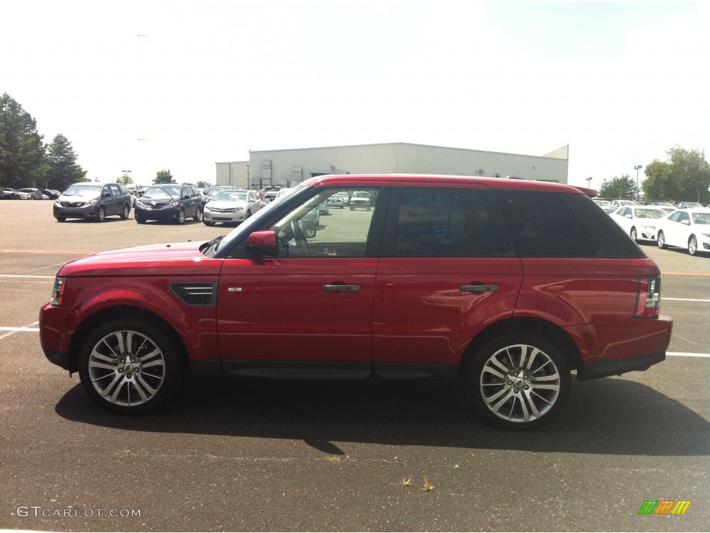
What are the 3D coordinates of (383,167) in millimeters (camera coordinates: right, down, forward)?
(3085, -10594, 68250)

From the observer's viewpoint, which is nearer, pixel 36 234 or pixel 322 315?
pixel 322 315

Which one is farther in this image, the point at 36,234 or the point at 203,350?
the point at 36,234

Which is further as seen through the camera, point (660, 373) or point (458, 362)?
point (660, 373)

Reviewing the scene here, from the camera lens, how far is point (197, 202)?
33.2 metres

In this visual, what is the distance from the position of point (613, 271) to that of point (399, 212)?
158 centimetres

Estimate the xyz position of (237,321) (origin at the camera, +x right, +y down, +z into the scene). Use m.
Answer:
(-0.84, 0.39, 4.54)

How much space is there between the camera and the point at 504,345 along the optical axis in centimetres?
451

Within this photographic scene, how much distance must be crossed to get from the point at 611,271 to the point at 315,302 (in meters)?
2.12

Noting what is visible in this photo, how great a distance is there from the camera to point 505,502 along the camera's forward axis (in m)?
3.53

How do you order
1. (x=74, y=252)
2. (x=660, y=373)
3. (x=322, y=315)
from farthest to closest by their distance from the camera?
1. (x=74, y=252)
2. (x=660, y=373)
3. (x=322, y=315)

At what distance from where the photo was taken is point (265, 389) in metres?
5.45

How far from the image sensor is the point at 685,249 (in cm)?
2331

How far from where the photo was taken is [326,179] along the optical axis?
4762 millimetres

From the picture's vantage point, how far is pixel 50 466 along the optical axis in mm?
3830

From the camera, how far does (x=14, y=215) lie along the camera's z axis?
107ft

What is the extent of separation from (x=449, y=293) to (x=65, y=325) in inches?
111

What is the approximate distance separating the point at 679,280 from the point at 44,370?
12672mm

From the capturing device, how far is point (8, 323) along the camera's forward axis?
771 centimetres

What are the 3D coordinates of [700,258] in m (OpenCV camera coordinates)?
(11.06, -0.26, 20.38)

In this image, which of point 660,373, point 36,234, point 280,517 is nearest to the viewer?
point 280,517

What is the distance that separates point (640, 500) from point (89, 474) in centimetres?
317

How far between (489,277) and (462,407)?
1.23 meters
